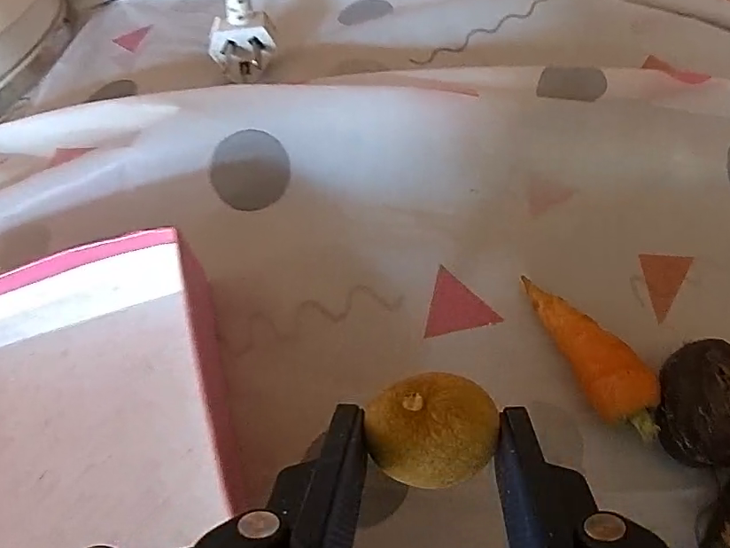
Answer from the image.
Operator: Relative to the unplugged plug at x=243, y=47, is the camera's pointing error a leftward one?
Robot: no
Operator: If the short carrot at x=597, y=353 were pushed to the right in the image, would it end up nearer the photo's centre?
Robot: no
Operator: Which way does the small yellow-brown round fruit at x=431, y=428 slide in the picture if it's pulled away from the short carrot at x=597, y=353, left or right?
Robot: left
Operator: When handing tools across in bottom-to-top image order, which of the small yellow-brown round fruit at x=431, y=428 or the unplugged plug at x=243, y=47 passes over first?
Robot: the small yellow-brown round fruit
